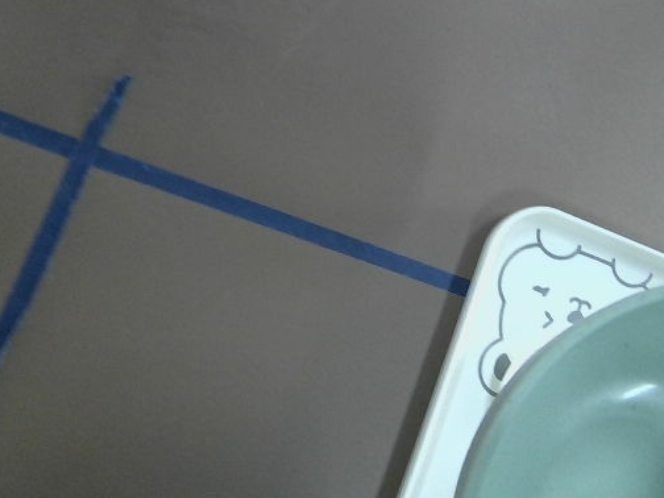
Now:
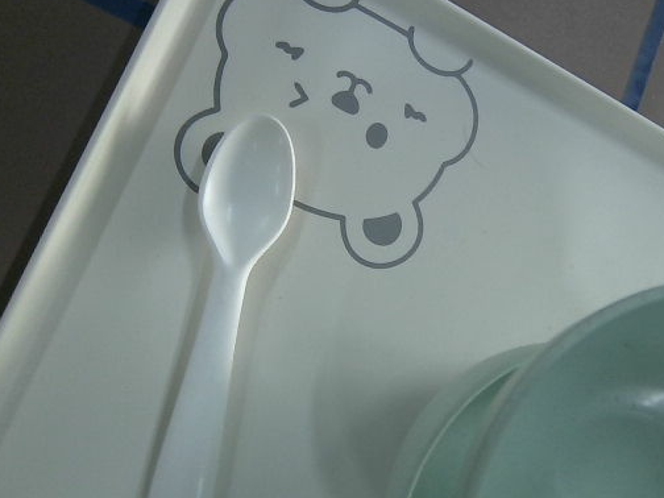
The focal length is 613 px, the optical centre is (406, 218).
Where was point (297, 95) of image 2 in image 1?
[546, 319]
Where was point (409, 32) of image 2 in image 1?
[612, 262]
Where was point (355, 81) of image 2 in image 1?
[580, 302]
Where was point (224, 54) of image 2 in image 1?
[503, 301]
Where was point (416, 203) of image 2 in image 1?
hidden
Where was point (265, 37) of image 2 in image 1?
[526, 285]
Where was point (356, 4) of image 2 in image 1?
[579, 251]
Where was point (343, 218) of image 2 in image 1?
hidden
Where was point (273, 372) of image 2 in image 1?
out of view
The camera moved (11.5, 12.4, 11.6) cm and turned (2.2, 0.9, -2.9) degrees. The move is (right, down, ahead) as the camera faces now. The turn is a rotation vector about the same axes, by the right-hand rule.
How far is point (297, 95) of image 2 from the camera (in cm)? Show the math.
Same point in image 1: (546, 319)
Lens distortion: small
Corrected for the turn = (546, 319) rotated by (-2.2, -0.9, 2.9) degrees = (531, 350)
Parallax in y = 350 − 95 = 255 px
Pixels from centre = 350 − 218 = 132 px
Depth = (focal length × move down − pixels from centre × move ahead) / parallax = (613 × 12.4 − 132 × 11.6) / 255 = (7601.2 − 1531.2) / 255 = 6070 / 255 = 23.8 cm
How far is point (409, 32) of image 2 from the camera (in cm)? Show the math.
Same point in image 1: (612, 262)
Lens distortion: small
Corrected for the turn = (612, 262) rotated by (-2.2, -0.9, 2.9) degrees = (599, 296)
Parallax in y = 296 − 32 = 264 px
Pixels from centre = 296 − 218 = 78 px
Depth = (focal length × move down − pixels from centre × move ahead) / parallax = (613 × 12.4 − 78 × 11.6) / 264 = (7601.2 − 904.8) / 264 = 6696.4 / 264 = 25.4 cm
